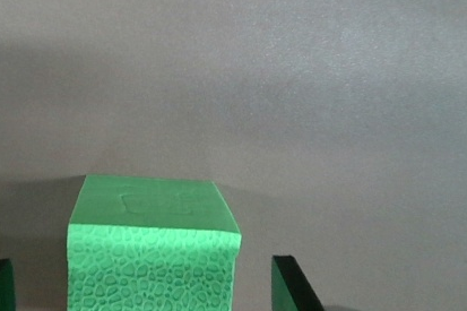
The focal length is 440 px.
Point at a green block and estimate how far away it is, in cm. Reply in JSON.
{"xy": [153, 244], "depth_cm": 14.3}
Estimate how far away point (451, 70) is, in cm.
21.4
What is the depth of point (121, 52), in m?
0.201
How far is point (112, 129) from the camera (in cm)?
20.4
